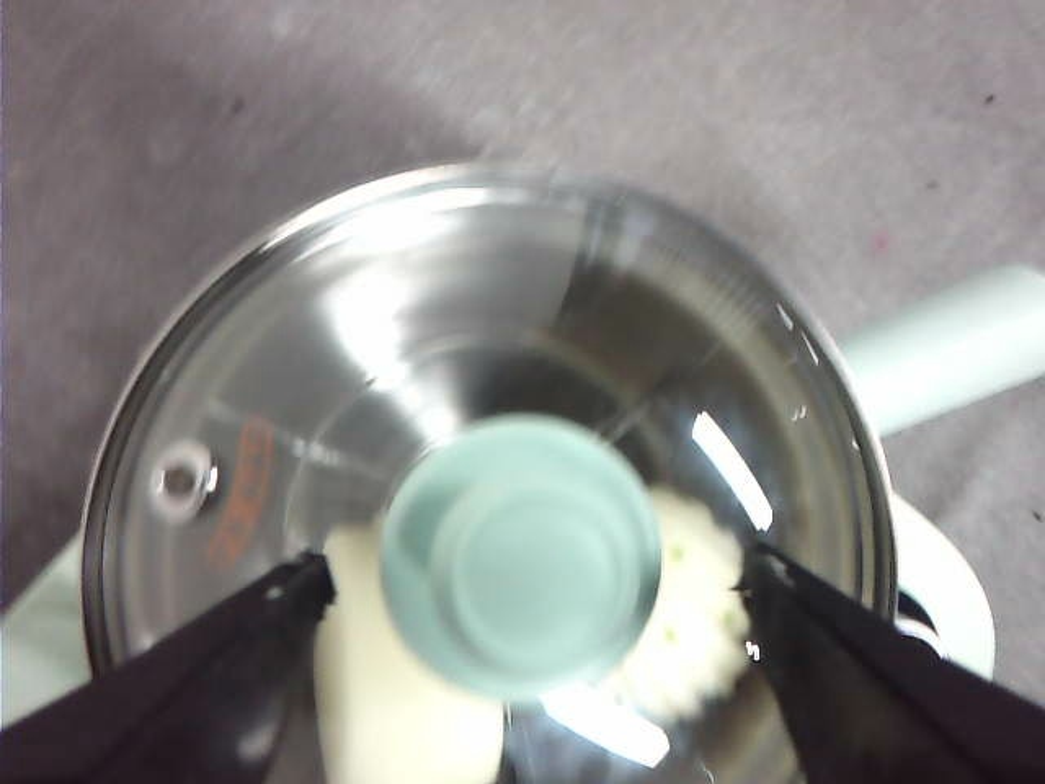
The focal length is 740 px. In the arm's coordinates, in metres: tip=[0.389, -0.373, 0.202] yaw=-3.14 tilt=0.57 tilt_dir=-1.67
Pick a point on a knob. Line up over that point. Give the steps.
Knob: at (523, 557)
Going straight down, the gripper lands at: (540, 571)
Offset right in the image ≈ -0.004 m
Offset up in the image ≈ 0.002 m
Image right, in the arm's axes = (cos(yaw), sin(yaw)) = (cos(-3.14), sin(-3.14)) = (-1.000, -0.002)
Image up, in the arm's axes = (-sin(yaw), cos(yaw)) = (0.002, -1.000)
Move = offset right · image right + offset up · image up = -0.004 · (-1.000, -0.002) + 0.002 · (0.002, -1.000) = (0.004, -0.002) m
Goal = tip + move = (0.389, -0.373) + (0.004, -0.002) = (0.393, -0.375) m
Length of the move = √(0.004² + (-0.002)²) = 0.004 m
Lined up before moving (within 0.02 m)? 0.004 < 0.02, so yes
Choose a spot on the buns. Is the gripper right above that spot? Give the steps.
Buns: at (694, 606)
Going straight down, the gripper lands at: (540, 571)
Offset right in the image ≈ 0.039 m
Offset up in the image ≈ -0.010 m
Image right, in the arm's axes = (cos(yaw), sin(yaw)) = (cos(-3.14), sin(-3.14)) = (-1.000, -0.002)
Image up, in the arm's axes = (-sin(yaw), cos(yaw)) = (0.002, -1.000)
Move = offset right · image right + offset up · image up = 0.039 · (-1.000, -0.002) + (-0.010) · (0.002, -1.000) = (-0.039, 0.010) m
Goal = tip + move = (0.389, -0.373) + (-0.039, 0.010) = (0.350, -0.363) m
Length of the move = √((-0.039)² + 0.010²) = 0.040 m
Lined up (within 0.02 m)? 0.040 ≥ 0.02, so no
